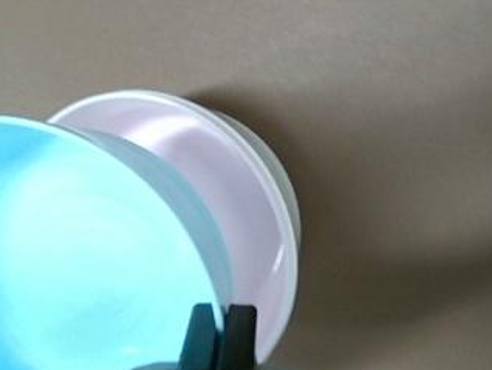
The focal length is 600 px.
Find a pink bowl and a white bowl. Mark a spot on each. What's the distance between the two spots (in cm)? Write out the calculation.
Pink bowl: at (249, 198), depth: about 24.4 cm
White bowl: at (280, 171), depth: about 24.8 cm
Difference across the image: about 1.7 cm
Depth difference = 24.8 - 24.4 = 0.4 cm
Distance = sqrt(difference across the image^2 + depth difference^2) = sqrt(1.7^2 + 0.4^2) = 1.7 cm
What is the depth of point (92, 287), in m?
0.197
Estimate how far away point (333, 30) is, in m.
0.239
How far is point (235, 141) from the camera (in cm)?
23.8
